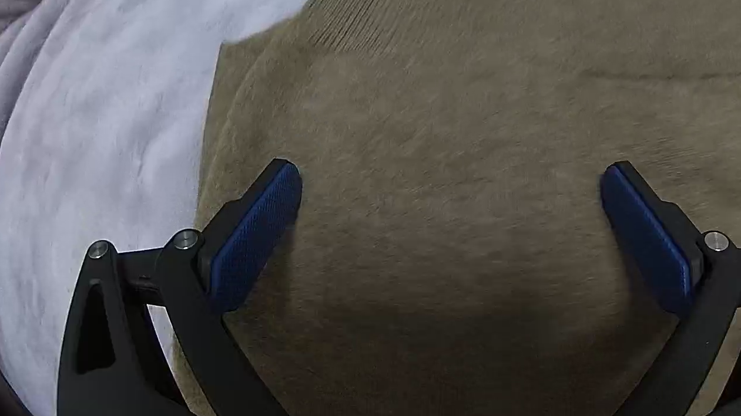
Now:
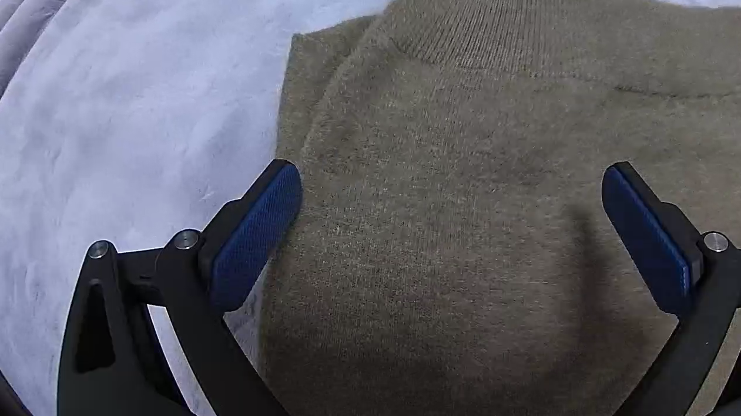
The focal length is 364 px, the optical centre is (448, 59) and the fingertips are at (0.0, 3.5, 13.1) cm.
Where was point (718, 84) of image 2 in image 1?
[730, 59]
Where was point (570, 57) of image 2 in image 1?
[522, 37]
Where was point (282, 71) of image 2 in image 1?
[211, 82]
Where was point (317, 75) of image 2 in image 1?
[237, 81]
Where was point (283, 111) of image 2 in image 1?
[207, 123]
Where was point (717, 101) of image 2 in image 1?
[729, 82]
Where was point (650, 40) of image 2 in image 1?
[637, 8]
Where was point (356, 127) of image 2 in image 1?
[266, 132]
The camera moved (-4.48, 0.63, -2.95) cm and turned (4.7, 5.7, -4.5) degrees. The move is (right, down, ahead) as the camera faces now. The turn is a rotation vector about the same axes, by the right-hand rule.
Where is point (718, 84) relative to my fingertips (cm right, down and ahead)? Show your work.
Same point in image 1: (730, 59)
Lens distortion: too large to triangulate
Depth ≈ 17.6 cm
Right of the camera ≈ 16.4 cm
Down from the camera ≈ 1.5 cm
From the fingertips = (right, down, depth) − fingertips = (16.4, 1.5, 17.6) − (0.0, 3.5, 13.1) = (16.4, -2.0, 4.5) cm
If I closed now, would that point be between the fingertips? no
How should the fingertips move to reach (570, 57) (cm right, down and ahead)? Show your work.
Same point in image 1: (522, 37)
Lens distortion: small
Corrected for the turn = (522, 37) rotated by (-4.7, -5.7, 4.5) degrees = (485, 71)
Shift in x = 485 − 570 = -85 px
Pixels from centre = 485 − 448 = 37 px
Depth = (focal length × move right − pixels from centre × move ahead) ÷ shift = (364 × (-4.48) − 37 × (-2.95)) ÷ (-85) = (-1630.72 − (-109.15)) ÷ (-85) = -1521.57 ÷ (-85) = 17.9 cm
Right of the camera ≈ 6.2 cm
Down from the camera ≈ -0.1 cm
From the fingertips = (right, down, depth) − fingertips = (6.2, -0.1, 17.9) − (0.0, 3.5, 13.1) = (6.2, -3.6, 4.8) cm
If I closed now, would that point be between the fingertips? no
